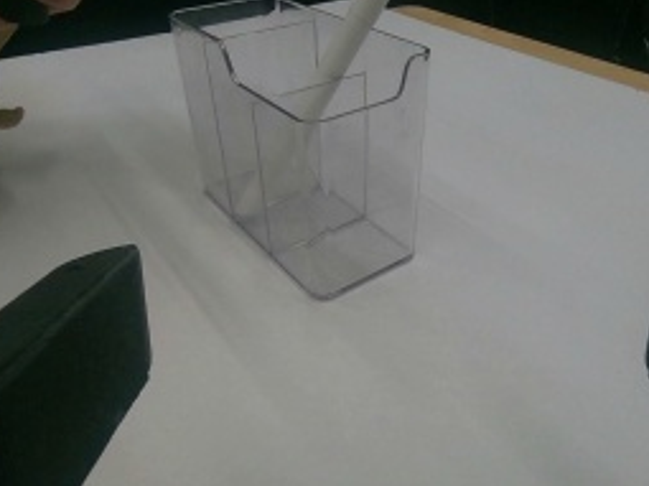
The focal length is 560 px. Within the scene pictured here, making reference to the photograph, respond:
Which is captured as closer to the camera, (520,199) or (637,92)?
(520,199)

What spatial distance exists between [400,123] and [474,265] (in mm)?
87

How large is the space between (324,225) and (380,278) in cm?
5.0

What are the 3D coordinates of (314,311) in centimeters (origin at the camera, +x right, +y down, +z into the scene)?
(-0.4, 3.0, 24.6)

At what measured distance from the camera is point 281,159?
0.221 meters

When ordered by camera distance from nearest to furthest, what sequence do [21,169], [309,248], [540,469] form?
[540,469] → [309,248] → [21,169]

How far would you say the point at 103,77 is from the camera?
494 millimetres

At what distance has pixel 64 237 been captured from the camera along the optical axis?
0.295m

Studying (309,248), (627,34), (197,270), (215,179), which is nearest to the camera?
(309,248)

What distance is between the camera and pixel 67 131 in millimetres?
402

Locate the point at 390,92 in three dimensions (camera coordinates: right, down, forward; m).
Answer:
(0.029, -0.065, 0.239)

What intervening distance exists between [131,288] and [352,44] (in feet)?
0.644

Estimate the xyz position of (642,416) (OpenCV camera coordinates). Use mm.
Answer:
(115, 63, 197)

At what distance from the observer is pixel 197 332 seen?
0.237m

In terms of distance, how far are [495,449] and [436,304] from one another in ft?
0.243

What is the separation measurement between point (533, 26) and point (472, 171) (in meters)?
1.832

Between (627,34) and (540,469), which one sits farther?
(627,34)

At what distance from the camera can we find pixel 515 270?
0.871ft

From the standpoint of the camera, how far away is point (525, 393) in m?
0.207

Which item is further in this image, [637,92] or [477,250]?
[637,92]

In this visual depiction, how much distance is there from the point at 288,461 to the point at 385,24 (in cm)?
55.8

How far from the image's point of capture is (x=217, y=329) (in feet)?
0.782

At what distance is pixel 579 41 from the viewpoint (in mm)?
2016
